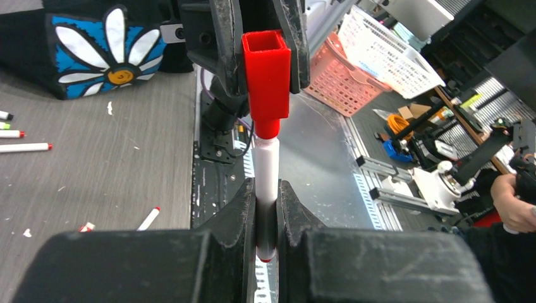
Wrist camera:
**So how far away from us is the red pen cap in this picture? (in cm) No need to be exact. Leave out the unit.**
7

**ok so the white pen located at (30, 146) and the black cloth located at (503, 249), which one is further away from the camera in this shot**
black cloth

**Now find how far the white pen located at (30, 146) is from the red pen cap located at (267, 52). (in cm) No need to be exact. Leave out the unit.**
43

